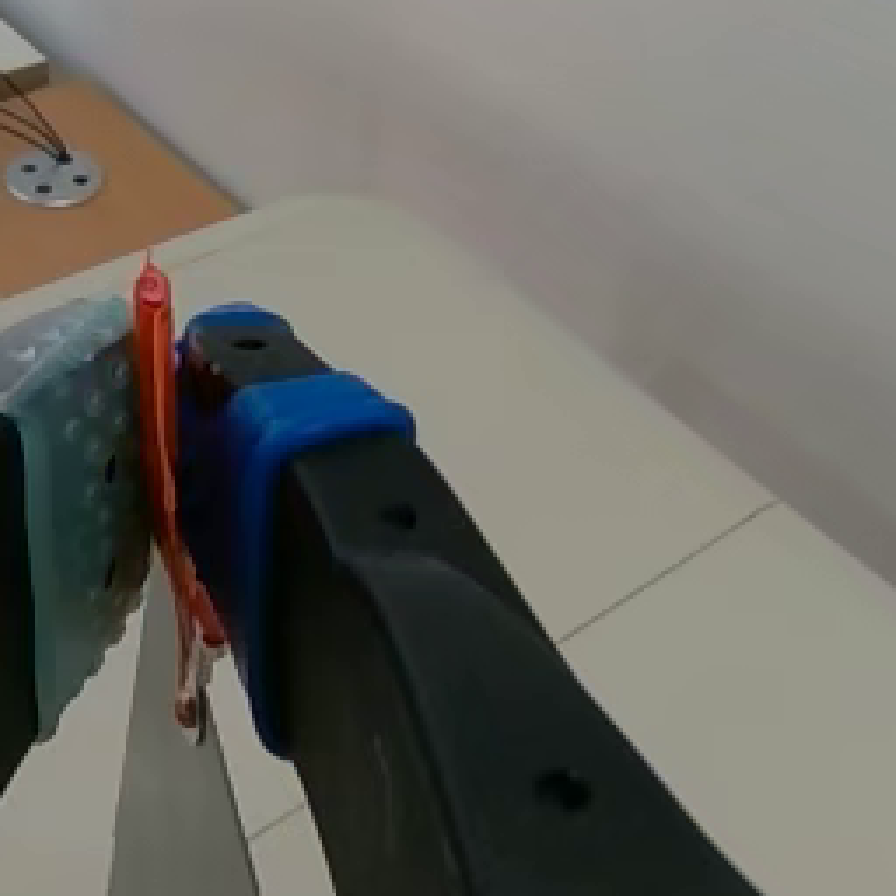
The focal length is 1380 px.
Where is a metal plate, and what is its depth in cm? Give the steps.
Location: (50, 183)
Edges: (8, 176), (102, 182)
Span in the image = sqrt((102 - 8)^2 + (182 - 176)^2) = 94 px
True span: about 7.3 cm
Depth = focal length * true span / span in the image = 1380 * 7.3 / 94 = 107.2 cm
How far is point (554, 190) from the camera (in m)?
0.792
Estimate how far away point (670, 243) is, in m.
0.737
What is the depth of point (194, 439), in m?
0.118
